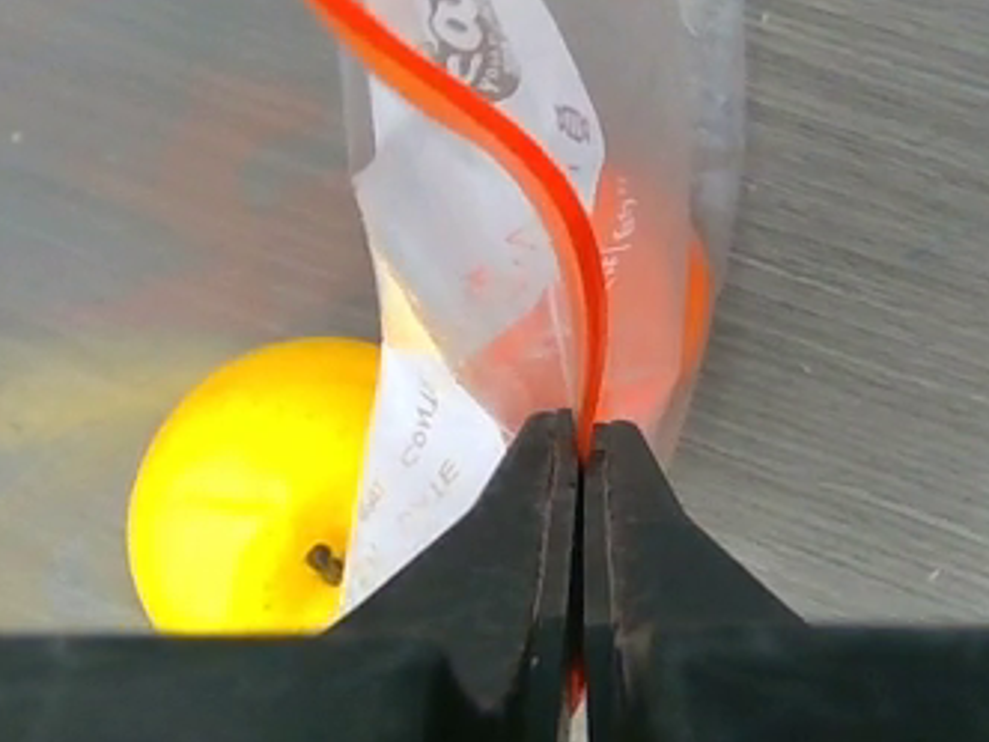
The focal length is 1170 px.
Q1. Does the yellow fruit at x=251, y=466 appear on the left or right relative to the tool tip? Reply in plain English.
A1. The lateral correction needed for the yellow fruit at x=251, y=466 is to the left.

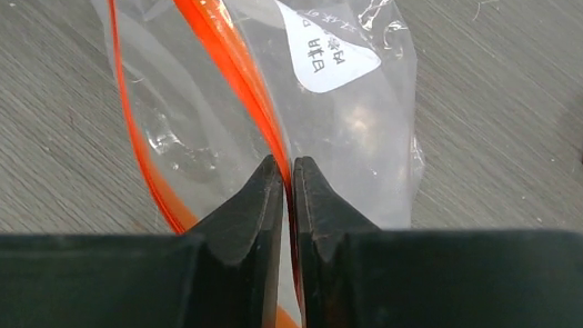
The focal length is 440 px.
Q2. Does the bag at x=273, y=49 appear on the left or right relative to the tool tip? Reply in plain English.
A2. The lateral correction needed for the bag at x=273, y=49 is to the left.

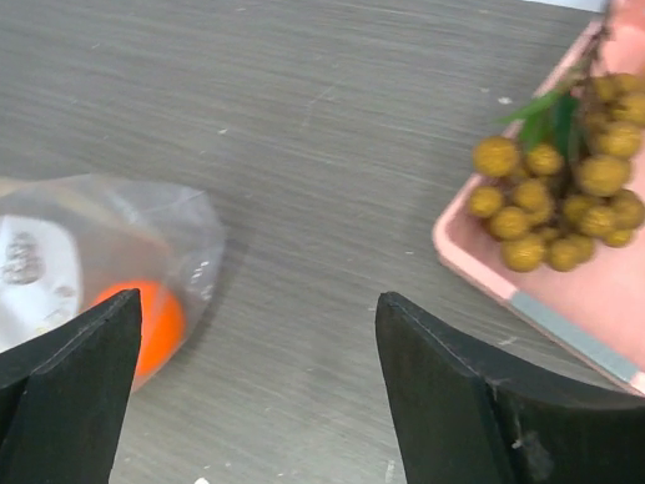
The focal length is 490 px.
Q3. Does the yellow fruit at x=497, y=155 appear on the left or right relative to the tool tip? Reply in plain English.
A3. The lateral correction needed for the yellow fruit at x=497, y=155 is to the right.

